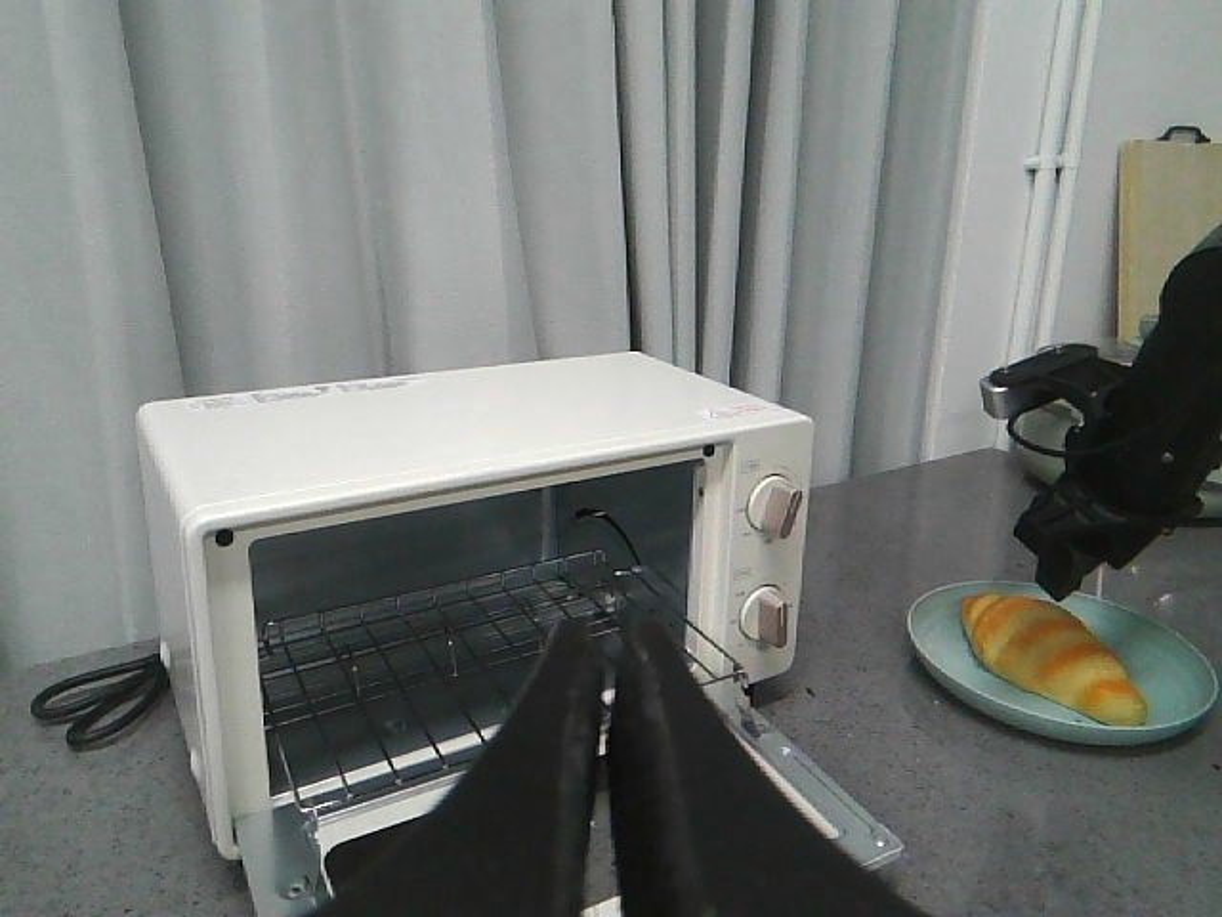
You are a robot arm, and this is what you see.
Prompt: What distance separates the pale green plate located at 1177,679 from the camera, in inches?
Response: 26.2

Prompt: What distance separates the bread located at 1028,640 from the camera, in inches?
Response: 25.9

Prompt: What would you say the width of the bread located at 1028,640 is, in inches?
Response: 2.4

